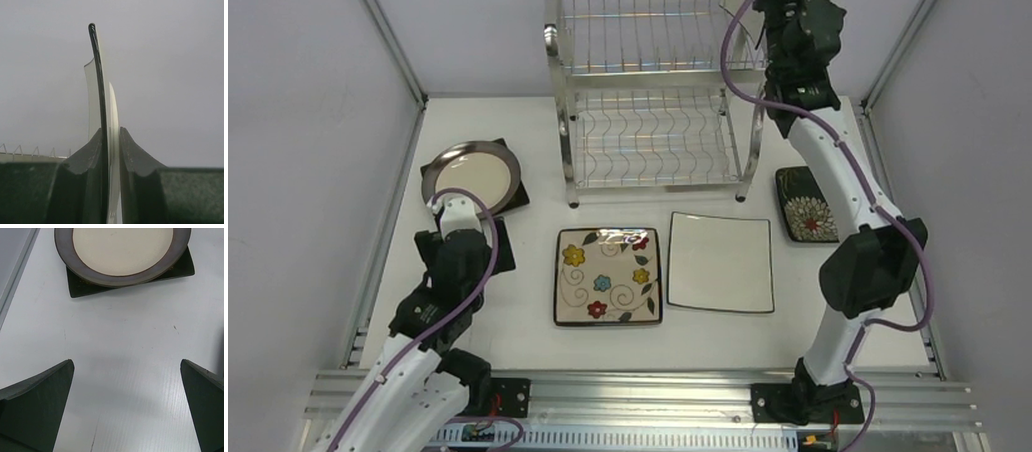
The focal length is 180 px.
The sideways correction needed to align the end effector with the round plate at (123,249) is 0.7 cm left.
Measured along the approach axis, the fingertips are short of the round plate at (123,249) by 23.4 cm.
